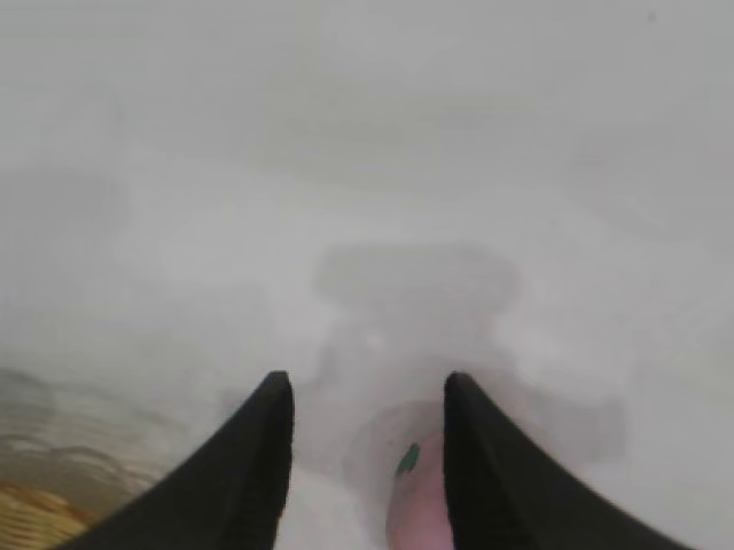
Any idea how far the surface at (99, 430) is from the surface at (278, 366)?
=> 91 mm
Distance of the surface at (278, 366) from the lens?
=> 279 mm
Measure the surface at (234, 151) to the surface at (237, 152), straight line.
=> 2 mm
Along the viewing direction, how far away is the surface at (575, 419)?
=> 263 mm
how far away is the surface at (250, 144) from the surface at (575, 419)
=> 201 mm
